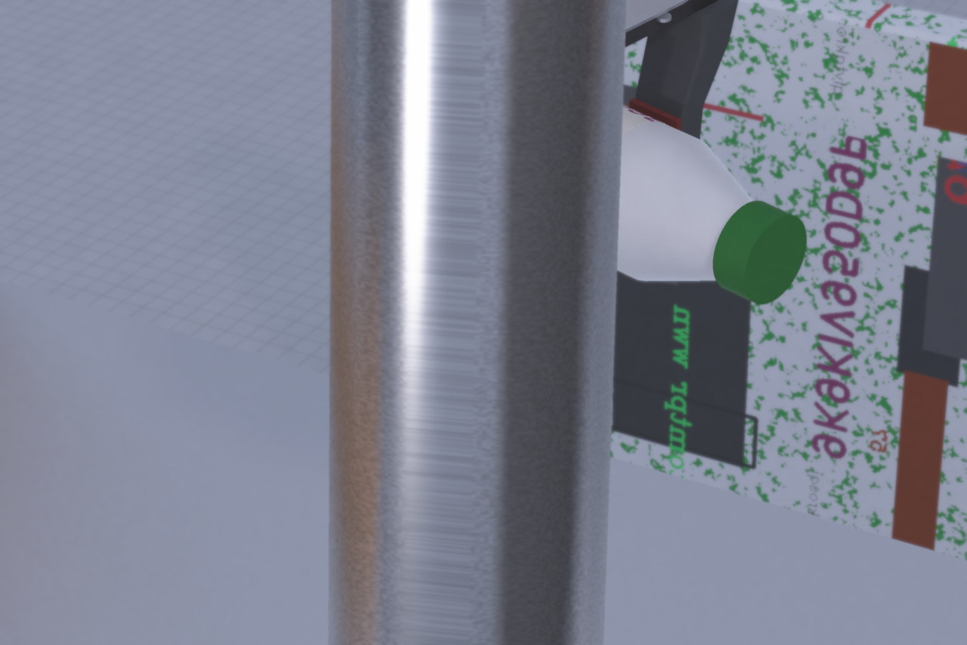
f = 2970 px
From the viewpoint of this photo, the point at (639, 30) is 93.9 cm away.
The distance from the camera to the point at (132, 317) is 322.1 cm.
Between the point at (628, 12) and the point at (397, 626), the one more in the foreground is the point at (397, 626).
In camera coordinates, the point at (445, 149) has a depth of 56.6 cm.
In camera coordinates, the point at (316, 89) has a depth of 373.4 cm.
